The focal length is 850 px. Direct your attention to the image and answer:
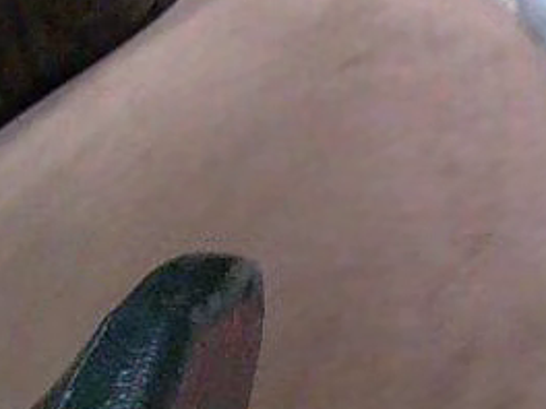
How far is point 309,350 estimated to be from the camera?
14.45 inches

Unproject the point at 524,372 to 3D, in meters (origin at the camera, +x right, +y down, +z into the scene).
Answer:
(0.103, 0.070, 0.338)

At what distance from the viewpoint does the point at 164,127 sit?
55.7 centimetres

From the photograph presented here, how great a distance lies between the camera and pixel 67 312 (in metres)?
0.470

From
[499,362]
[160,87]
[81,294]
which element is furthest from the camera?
[160,87]

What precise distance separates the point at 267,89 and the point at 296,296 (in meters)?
0.178

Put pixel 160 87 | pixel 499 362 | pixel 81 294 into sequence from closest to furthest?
pixel 499 362, pixel 81 294, pixel 160 87

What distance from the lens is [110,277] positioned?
46.7cm

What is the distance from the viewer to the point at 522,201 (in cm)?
40.0

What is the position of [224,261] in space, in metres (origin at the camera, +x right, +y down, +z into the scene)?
(-0.005, 0.006, 0.098)

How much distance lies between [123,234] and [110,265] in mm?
22

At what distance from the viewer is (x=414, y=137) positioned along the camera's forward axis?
444 millimetres

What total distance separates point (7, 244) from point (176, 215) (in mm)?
143

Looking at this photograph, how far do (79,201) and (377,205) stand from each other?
21.4 cm

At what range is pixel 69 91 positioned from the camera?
2.309 ft

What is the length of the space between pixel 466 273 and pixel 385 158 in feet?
0.295

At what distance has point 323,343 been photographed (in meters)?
0.367

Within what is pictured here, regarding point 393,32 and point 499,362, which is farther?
point 393,32

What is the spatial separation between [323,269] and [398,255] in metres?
0.035

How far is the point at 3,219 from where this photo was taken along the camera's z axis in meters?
0.589

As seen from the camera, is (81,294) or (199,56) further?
(199,56)

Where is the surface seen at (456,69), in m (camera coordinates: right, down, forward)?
(0.106, -0.078, 0.484)
